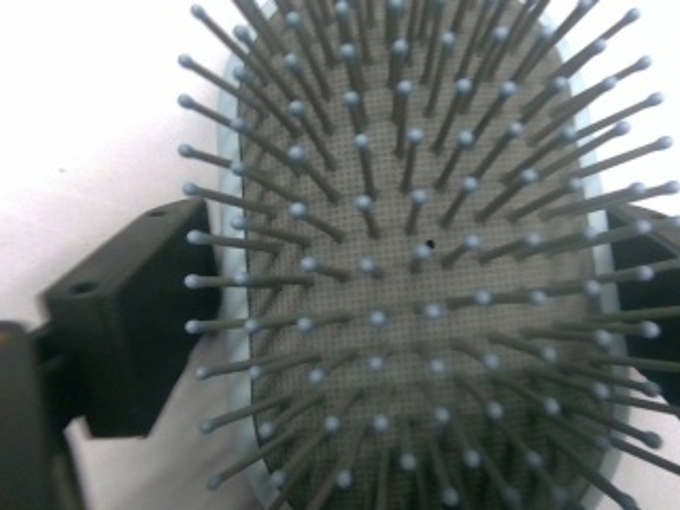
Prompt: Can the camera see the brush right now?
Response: Yes.

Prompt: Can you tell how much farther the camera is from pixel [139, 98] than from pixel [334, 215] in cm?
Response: Depth difference is 2.3 centimeters.

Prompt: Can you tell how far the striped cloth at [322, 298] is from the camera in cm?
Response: I'd need a view that shows the striped cloth, and this one doesn't.

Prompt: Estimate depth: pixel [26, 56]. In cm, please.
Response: Its depth is about 10.9 centimeters.

